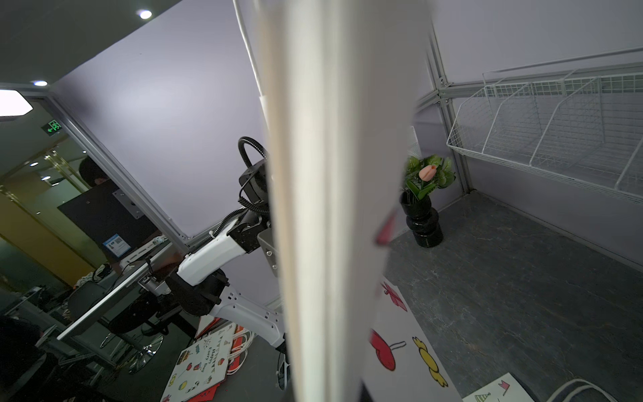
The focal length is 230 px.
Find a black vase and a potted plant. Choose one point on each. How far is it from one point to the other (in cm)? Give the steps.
Black vase: at (423, 216), depth ≈ 71.9 cm
Potted plant: at (429, 173), depth ≈ 59.7 cm
Offset in the image plane ≈ 12.3 cm
Depth offset = 71.9 - 59.7 = 12.2 cm
Total distance = sqrt(offset in the image plane^2 + depth offset^2) = sqrt(12.3^2 + 12.2^2) = 17.3 cm
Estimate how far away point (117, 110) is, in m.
0.640
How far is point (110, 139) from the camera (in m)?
0.662
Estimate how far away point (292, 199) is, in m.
0.056
